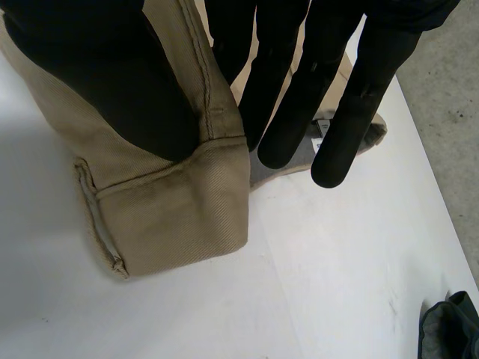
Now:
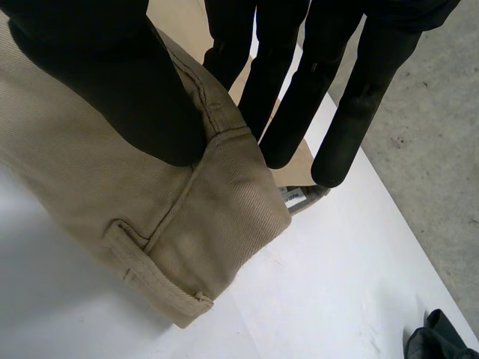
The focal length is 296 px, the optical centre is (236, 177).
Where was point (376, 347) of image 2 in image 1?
[393, 309]
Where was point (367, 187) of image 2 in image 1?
[411, 158]
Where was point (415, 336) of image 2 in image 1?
[435, 308]
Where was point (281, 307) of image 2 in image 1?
[307, 246]
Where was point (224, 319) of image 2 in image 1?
[252, 241]
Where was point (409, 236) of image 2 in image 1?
[445, 218]
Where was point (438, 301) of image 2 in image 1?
[462, 286]
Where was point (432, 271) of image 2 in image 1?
[462, 257]
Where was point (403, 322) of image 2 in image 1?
[423, 295]
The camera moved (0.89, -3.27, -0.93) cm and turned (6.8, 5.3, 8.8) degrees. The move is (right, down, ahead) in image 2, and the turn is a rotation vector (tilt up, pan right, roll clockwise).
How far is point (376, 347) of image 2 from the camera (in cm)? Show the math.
In image 1: (393, 309)
Lens distortion: small
With the camera's turn undone = (393, 309) rotated by (-6.8, -5.3, -8.8) degrees = (388, 321)
Disparity in y = 321 - 347 = -26 px
Pixels from centre = 321 - 177 = 144 px
Depth = (focal length * move down - pixels from centre * move ahead) / disparity = (296 * (-3.27) - 144 * (-0.93)) / (-26) = (-967.92 - (-133.92)) / (-26) = -834 / (-26) = 32.1 cm
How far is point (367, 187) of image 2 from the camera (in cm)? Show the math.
In image 1: (411, 158)
Lens distortion: small
With the camera's turn undone = (411, 158) rotated by (-6.8, -5.3, -8.8) degrees = (373, 170)
Disparity in y = 170 - 187 = -17 px
Pixels from centre = 170 - 177 = -7 px
Depth = (focal length * move down - pixels from centre * move ahead) / disparity = (296 * (-3.27) - (-7) * (-0.93)) / (-17) = (-967.92 - 6.51) / (-17) = -974.43 / (-17) = 57.3 cm
